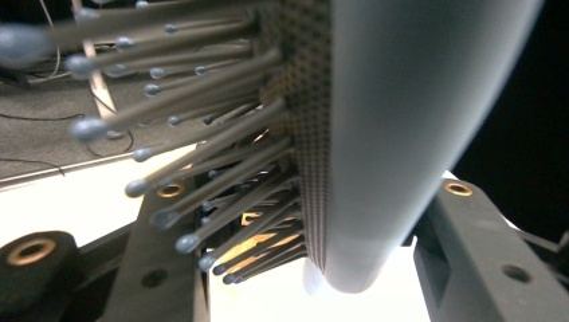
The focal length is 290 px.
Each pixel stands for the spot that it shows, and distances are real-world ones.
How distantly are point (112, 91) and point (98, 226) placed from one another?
1.39m

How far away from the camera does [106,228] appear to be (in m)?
0.32

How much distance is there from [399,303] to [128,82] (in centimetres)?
166.0

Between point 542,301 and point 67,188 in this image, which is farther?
point 67,188

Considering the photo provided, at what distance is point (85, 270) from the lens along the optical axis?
6.6 centimetres

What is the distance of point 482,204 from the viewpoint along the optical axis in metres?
0.07

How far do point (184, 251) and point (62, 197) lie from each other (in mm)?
371

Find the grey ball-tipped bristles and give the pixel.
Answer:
(207, 189)

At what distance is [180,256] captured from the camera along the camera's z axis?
0.06m

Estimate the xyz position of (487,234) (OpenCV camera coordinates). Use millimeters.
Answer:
(45, 16, 63)

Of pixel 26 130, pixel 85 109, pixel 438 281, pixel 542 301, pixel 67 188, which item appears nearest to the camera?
pixel 542 301

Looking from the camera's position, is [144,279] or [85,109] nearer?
[144,279]

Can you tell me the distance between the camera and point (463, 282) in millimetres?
58

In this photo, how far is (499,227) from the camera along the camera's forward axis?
0.213 feet

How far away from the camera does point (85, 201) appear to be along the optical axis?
1.125 ft

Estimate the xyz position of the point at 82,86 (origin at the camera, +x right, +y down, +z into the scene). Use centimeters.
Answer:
(-99.9, -36.9, 143.3)

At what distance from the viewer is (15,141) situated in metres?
1.13

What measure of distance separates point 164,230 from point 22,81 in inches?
70.06
